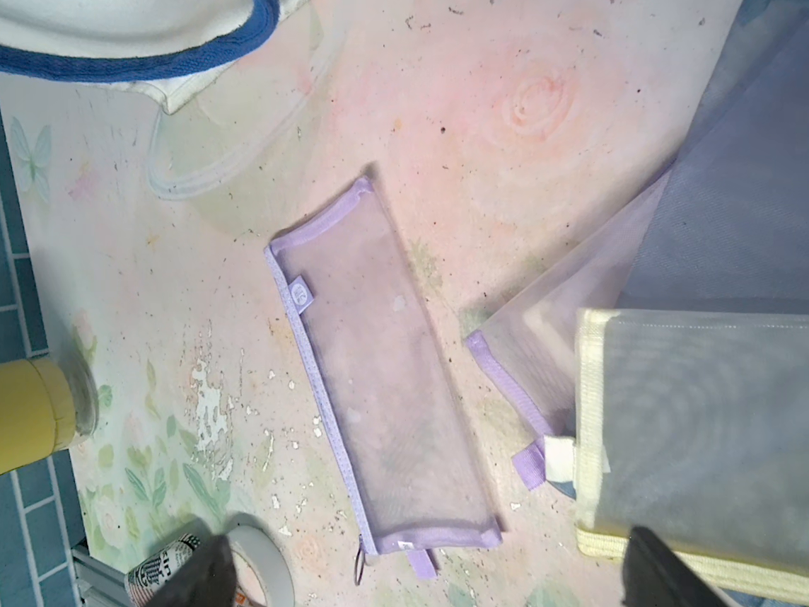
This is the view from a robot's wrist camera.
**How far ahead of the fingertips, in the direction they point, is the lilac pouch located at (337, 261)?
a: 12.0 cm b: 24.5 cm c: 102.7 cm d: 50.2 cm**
b

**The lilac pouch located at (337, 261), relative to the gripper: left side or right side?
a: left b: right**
a

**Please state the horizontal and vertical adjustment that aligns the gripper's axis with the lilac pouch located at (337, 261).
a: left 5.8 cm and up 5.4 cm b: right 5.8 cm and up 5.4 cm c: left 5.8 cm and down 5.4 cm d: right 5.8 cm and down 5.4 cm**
c

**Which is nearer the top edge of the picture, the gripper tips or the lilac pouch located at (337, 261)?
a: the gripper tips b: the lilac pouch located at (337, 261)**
b

